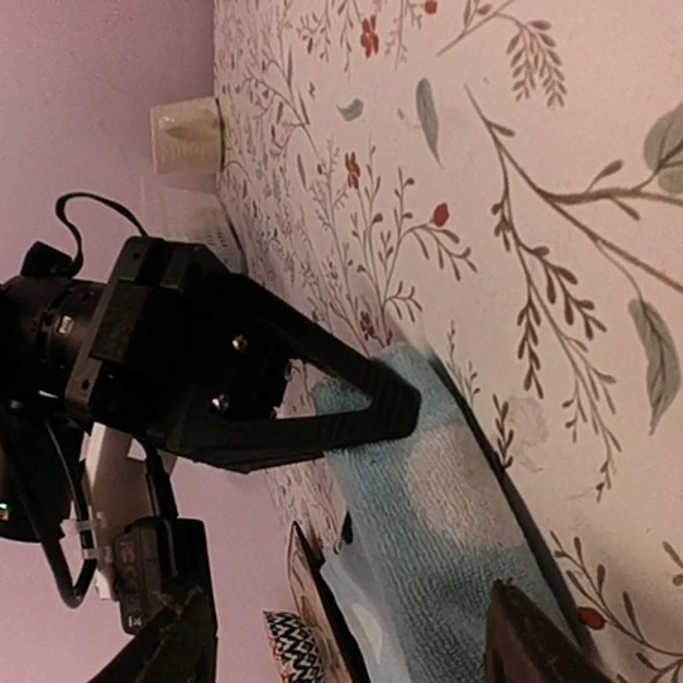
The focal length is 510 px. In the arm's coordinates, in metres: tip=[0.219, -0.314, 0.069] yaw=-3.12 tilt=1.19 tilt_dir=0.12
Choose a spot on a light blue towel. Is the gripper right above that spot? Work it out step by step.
Light blue towel: pixel (437, 532)
Going straight down, the gripper lands at: (598, 506)
Offset right in the picture ≈ -0.023 m
Offset up in the picture ≈ -0.016 m
Picture right, in the arm's axes = (cos(yaw), sin(yaw)) = (cos(-3.12), sin(-3.12)) = (-1.000, -0.022)
Picture up, in the arm's axes = (-sin(yaw), cos(yaw)) = (0.022, -1.000)
Move = offset right × picture right + offset up × picture up = -0.023 × (-1.000, -0.022) + (-0.016) × (0.022, -1.000) = (0.023, 0.017) m
Target = tip + move = (0.219, -0.314) + (0.023, 0.017) = (0.242, -0.297) m
Length of the move = √(0.023² + 0.017²) = 0.029 m
Lined up (within 0.02 m)? 0.029 ≥ 0.02, so no
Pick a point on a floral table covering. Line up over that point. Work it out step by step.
Floral table covering: pixel (571, 194)
Going straight down, the gripper lands at: (598, 506)
Offset right in the picture ≈ -0.034 m
Offset up in the picture ≈ 0.069 m
Picture right, in the arm's axes = (cos(yaw), sin(yaw)) = (cos(-3.12), sin(-3.12)) = (-1.000, -0.022)
Picture up, in the arm's axes = (-sin(yaw), cos(yaw)) = (0.022, -1.000)
Move = offset right × picture right + offset up × picture up = -0.034 × (-1.000, -0.022) + 0.069 × (0.022, -1.000) = (0.036, -0.068) m
Target = tip + move = (0.219, -0.314) + (0.036, -0.068) = (0.255, -0.382) m
Length of the move = √(0.036² + (-0.068)²) = 0.077 m
Lined up before moving (within 0.02 m)? 0.077 ≥ 0.02, so no
